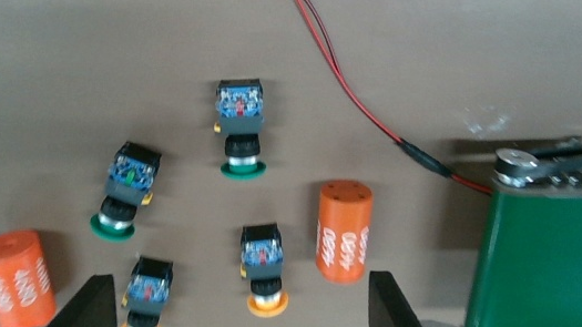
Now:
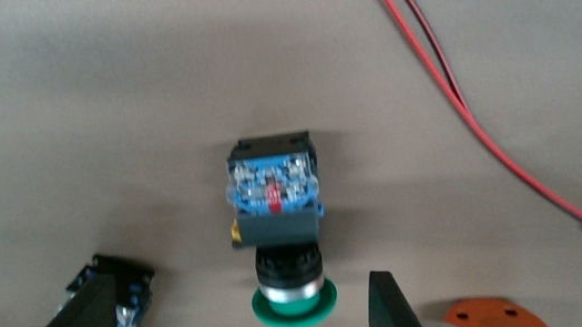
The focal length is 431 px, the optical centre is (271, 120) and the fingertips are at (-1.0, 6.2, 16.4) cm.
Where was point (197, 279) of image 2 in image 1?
[186, 161]
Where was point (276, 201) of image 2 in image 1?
[241, 110]
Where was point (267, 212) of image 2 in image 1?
[235, 115]
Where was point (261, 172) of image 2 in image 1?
[234, 94]
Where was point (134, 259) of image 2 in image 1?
[149, 146]
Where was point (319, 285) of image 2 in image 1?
[257, 160]
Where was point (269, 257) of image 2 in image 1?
[233, 141]
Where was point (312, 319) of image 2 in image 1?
[252, 175]
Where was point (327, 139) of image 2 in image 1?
[269, 84]
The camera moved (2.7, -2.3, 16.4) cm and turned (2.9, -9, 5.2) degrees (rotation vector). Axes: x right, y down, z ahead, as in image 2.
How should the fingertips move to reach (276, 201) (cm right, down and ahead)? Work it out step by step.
Same point in image 1: (241, 110)
Lens distortion: small
Without the rotation = (241, 110) rotated by (-2.9, 9, -5.2) degrees = (309, 132)
Parallax in y = 132 - 201 = -69 px
Pixels from centre = 132 - 120 = 12 px
Depth = (focal length * move down - pixels from centre * move ahead) / parallax = (431 * (-2.3) - 12 * 16.4) / (-69) = (-991.3 - 196.8) / (-69) = -1188.1 / (-69) = 17.2 cm
Right of the camera = (x - centre x) * depth / focal length = (276 - 271) * 17.2 / 431 = 0.2 cm
Down from the camera = (y - centre y) * depth / focal length = (201 - 120) * 17.2 / 431 = 3.2 cm
Offset = (right, down, depth) - fingertips = (0.2, 3.2, 17.2) - (-1.0, 6.2, 16.4) = (1.2, -3.0, 0.8) cm
Would the fingertips close on that exact spot? no
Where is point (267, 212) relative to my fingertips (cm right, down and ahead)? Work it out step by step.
Same point in image 1: (235, 115)
Lens distortion: small
Without the rotation = (235, 115) rotated by (-2.9, 9, -5.2) degrees = (303, 137)
Parallax in y = 137 - 212 = -75 px
Pixels from centre = 137 - 120 = 17 px
Depth = (focal length * move down - pixels from centre * move ahead) / parallax = (431 * (-2.3) - 17 * 16.4) / (-75) = (-991.3 - 278.8) / (-75) = -1270.1 / (-75) = 16.9 cm
Right of the camera = (x - centre x) * depth / focal length = (267 - 271) * 16.9 / 431 = -0.2 cm
Down from the camera = (y - centre y) * depth / focal length = (212 - 120) * 16.9 / 431 = 3.6 cm
Offset = (right, down, depth) - fingertips = (-0.2, 3.6, 16.9) - (-1.0, 6.2, 16.4) = (0.8, -2.6, 0.5) cm
Would the fingertips close on that exact spot? no
